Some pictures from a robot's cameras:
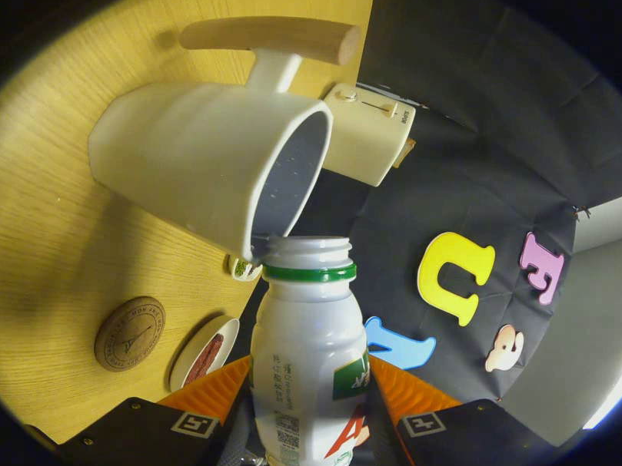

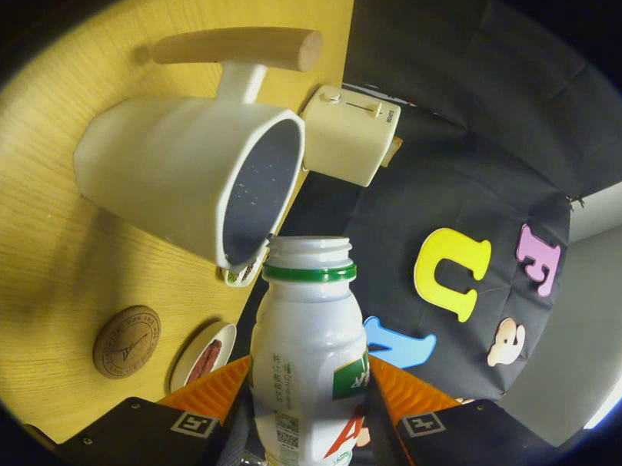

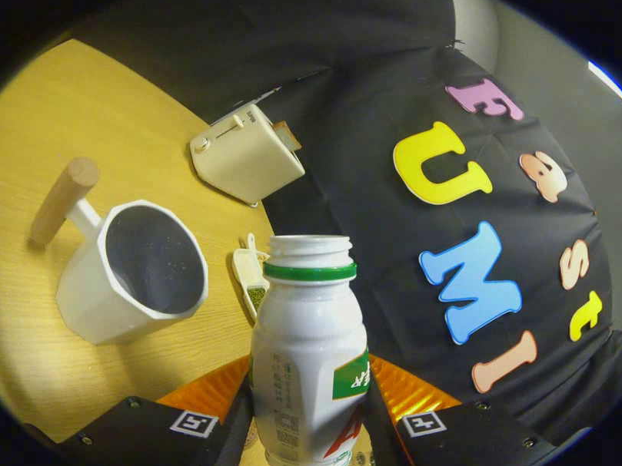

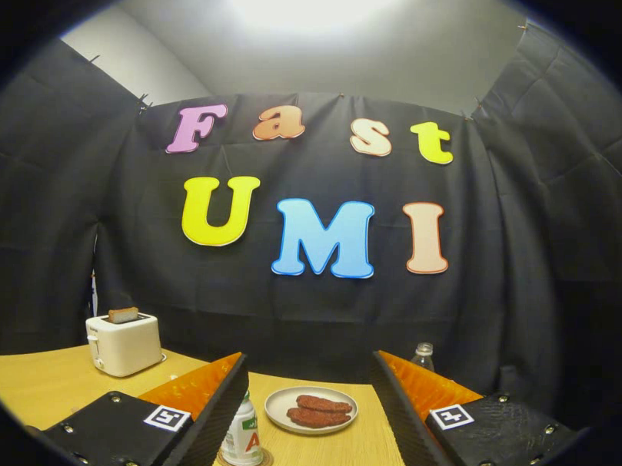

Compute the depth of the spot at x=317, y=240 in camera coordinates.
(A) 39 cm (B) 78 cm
B
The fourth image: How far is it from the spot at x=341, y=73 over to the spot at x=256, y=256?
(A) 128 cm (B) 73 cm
A
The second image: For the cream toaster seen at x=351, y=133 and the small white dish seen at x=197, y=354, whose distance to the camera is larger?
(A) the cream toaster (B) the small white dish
A
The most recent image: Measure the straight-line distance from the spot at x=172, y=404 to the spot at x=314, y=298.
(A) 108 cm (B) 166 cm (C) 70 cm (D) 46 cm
C
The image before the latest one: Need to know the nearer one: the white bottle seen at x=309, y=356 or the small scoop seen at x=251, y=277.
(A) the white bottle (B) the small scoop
A
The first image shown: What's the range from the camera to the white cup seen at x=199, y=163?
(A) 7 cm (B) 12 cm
A
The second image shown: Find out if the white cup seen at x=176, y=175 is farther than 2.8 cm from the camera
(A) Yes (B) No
A
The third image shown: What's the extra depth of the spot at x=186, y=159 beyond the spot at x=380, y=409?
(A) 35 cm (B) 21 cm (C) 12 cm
A
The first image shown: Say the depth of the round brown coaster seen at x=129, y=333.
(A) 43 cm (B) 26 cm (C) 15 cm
C
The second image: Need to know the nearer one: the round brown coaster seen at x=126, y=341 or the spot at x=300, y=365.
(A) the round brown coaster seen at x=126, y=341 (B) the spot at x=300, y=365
B
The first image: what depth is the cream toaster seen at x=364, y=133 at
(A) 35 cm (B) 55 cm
A
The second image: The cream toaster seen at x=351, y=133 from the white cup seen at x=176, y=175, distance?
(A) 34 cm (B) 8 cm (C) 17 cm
A
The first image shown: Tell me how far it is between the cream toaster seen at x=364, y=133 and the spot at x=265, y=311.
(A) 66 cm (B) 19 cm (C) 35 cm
C
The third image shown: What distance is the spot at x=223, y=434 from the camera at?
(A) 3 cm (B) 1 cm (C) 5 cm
C
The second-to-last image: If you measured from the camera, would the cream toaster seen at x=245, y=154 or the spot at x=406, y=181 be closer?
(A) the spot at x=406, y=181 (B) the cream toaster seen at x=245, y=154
B
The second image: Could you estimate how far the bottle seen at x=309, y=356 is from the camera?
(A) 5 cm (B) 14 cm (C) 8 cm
C
